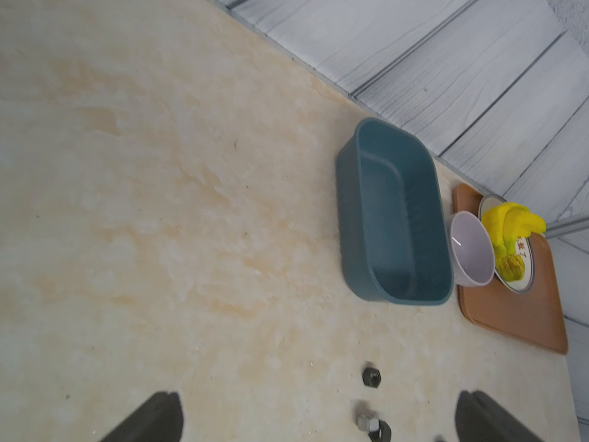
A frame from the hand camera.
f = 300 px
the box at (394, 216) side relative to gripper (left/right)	Right.
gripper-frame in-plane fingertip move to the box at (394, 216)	0.14 metres to the right / 0.12 metres down.
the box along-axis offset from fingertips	0.39 metres.
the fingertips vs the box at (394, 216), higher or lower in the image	Lower.
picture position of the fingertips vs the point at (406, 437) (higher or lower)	Higher.
